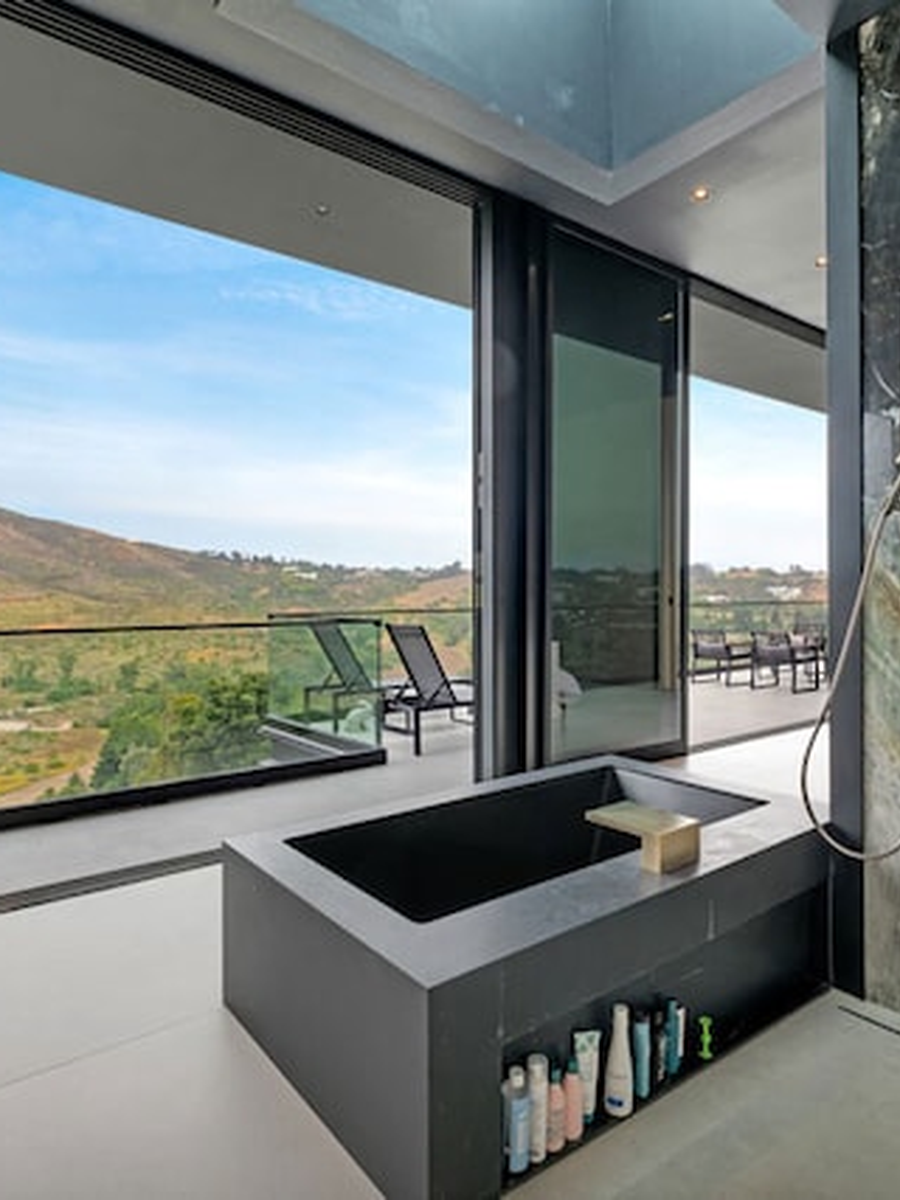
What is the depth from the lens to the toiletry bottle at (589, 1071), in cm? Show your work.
Opposite edges: (588, 1029), (588, 1124)
Real size across the view ≈ 19.0 cm
Apparent size = 1124 − 1029 = 95 px
Focal length ≈ 770 px
Depth = focal length × real size ÷ apparent size = 770 × 19.0 ÷ 95 = 154.0 cm
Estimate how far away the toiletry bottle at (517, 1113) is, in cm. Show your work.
Opposite edges: (517, 1065), (517, 1175)
Real size across the view ≈ 20.1 cm
Apparent size = 1175 − 1065 = 110 px
Depth = focal length × real size ÷ apparent size = 770 × 20.1 ÷ 110 = 140.7 cm
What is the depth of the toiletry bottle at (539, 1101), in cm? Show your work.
Opposite edges: (537, 1053), (541, 1163)
Real size across the view ≈ 20.7 cm
Apparent size = √((541 − 537)² + (1163 − 1053)²) = 110 px
Depth = focal length × real size ÷ apparent size = 770 × 20.7 ÷ 110 = 144.9 cm
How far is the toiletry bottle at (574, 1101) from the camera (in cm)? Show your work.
Opposite edges: (572, 1060), (575, 1143)
Real size across the view ≈ 16.2 cm
Apparent size = √((575 − 572)² + (1143 − 1060)²) = 83 px
Depth = focal length × real size ÷ apparent size = 770 × 16.2 ÷ 83 = 150.3 cm
